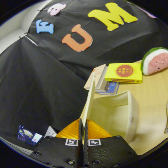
Prompt: Which is the far one, the cream fabric storage box near column 118, row 112 or the spot at column 98, row 41?
Response: The spot at column 98, row 41.

Prompt: How far back from the lens is the spot at column 23, row 69?
Response: 70.4 centimeters.

Prompt: I want to know how far the spot at column 30, row 83 is from the camera.
Response: 74.3 centimeters.

Prompt: Has the spot at column 43, row 53 got more than 140 centimeters of space between it and the camera? Return a boolean.
Response: False

Prompt: For this image, is the camera closer to the spot at column 31, row 114 or not, when compared with the spot at column 68, row 65? Return a boolean.
Response: True

Prompt: Estimate depth: the spot at column 65, row 70.
Response: 100.7 centimeters.

